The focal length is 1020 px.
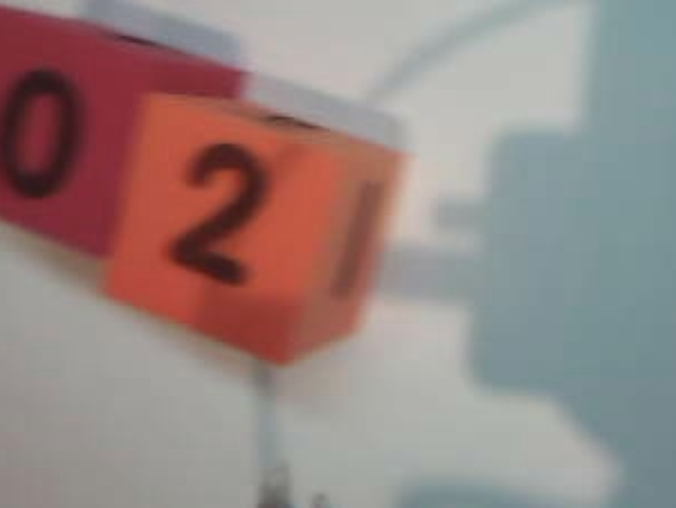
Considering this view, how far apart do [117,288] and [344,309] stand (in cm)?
5.5

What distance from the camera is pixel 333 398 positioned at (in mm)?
287

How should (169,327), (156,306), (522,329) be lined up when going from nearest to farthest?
(156,306)
(522,329)
(169,327)

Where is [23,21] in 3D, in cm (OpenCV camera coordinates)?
(-7.7, -5.7, 25.1)

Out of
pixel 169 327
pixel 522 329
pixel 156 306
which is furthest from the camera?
pixel 169 327

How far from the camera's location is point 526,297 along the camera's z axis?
26.6cm

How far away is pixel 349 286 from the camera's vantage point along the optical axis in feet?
0.845

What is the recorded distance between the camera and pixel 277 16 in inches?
11.07

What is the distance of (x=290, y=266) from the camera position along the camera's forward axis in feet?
0.741

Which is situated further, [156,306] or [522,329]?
[522,329]

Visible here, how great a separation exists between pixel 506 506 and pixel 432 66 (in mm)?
117

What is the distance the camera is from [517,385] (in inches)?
10.59

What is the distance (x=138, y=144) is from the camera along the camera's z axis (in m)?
0.240

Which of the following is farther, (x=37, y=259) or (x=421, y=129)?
(x=37, y=259)

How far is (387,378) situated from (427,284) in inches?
1.11

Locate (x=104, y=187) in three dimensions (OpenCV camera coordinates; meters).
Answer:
(-0.055, -0.016, 0.247)

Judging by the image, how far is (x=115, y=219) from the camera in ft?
0.808

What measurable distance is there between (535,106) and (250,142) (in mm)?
78

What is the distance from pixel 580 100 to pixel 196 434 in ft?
0.472

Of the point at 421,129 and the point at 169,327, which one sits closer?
the point at 421,129

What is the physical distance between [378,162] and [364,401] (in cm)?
7.0

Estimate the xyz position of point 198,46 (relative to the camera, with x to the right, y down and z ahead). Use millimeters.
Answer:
(-40, -59, 290)

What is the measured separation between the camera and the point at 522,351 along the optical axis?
0.878ft
